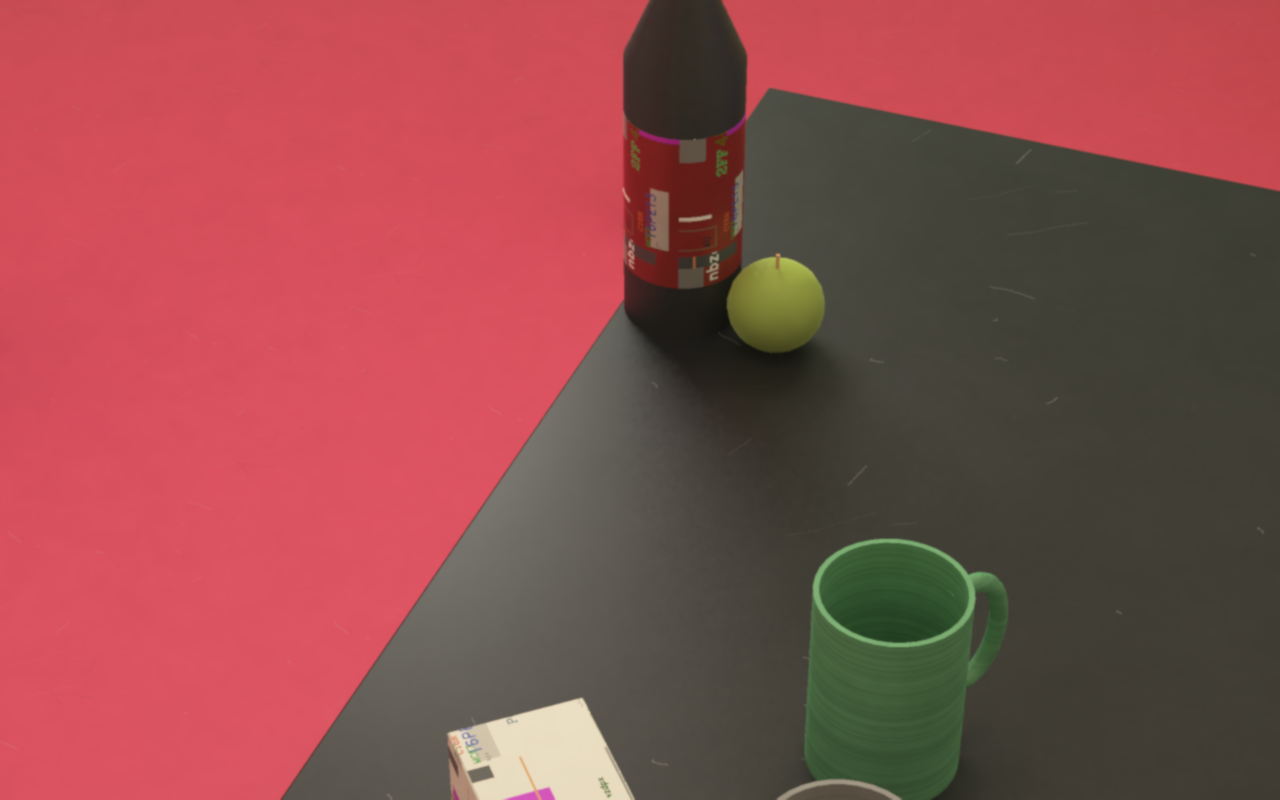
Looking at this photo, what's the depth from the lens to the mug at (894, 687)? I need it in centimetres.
As far as I can tell, the mug at (894, 687) is 133 centimeters from the camera.

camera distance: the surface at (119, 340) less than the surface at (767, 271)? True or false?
false

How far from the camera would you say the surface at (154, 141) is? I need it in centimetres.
The surface at (154, 141) appears at a camera distance of 342 centimeters.

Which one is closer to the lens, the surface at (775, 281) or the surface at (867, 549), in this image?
Of the surface at (775, 281) and the surface at (867, 549), nearest the camera position is the surface at (867, 549).

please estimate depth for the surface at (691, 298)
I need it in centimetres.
The distance from the camera to the surface at (691, 298) is 169 centimeters.

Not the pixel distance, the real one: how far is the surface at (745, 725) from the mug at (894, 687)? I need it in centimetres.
distance from the surface at (745, 725) to the mug at (894, 687) is roughly 13 centimeters

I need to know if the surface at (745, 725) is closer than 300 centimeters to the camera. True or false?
true

